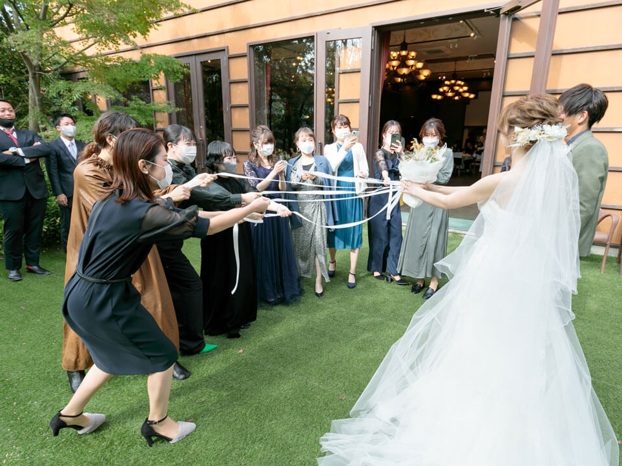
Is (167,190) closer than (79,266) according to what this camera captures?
No

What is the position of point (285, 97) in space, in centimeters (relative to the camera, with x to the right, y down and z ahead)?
(-52, -268, 743)

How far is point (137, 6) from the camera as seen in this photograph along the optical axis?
5755mm

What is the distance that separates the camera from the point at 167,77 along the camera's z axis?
7.13 m

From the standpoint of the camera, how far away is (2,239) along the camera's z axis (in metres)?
5.02

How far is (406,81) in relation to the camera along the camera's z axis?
14492 mm

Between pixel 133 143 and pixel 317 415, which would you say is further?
pixel 317 415

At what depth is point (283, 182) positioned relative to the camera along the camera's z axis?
4.05 m

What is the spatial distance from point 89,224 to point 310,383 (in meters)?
1.79

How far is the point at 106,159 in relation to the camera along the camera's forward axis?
2305 mm

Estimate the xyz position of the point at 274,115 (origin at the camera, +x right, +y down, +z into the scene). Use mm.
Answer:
(-743, -2379, 7634)

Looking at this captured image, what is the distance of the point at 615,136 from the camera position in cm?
507

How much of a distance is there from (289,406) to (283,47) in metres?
6.65

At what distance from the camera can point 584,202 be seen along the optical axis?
3.16 metres

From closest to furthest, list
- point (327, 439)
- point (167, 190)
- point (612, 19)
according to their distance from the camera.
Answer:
point (327, 439) → point (167, 190) → point (612, 19)

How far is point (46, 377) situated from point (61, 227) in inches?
124

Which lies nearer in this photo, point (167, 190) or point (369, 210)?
point (167, 190)

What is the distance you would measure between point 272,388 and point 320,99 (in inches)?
216

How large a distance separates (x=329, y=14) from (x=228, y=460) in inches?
268

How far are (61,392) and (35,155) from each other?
3126mm

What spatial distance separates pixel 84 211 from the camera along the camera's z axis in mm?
2254

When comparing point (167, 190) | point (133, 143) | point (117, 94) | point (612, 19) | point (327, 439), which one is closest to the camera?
point (133, 143)

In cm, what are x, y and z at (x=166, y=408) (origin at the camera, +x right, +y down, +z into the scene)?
(-84, 102, 212)
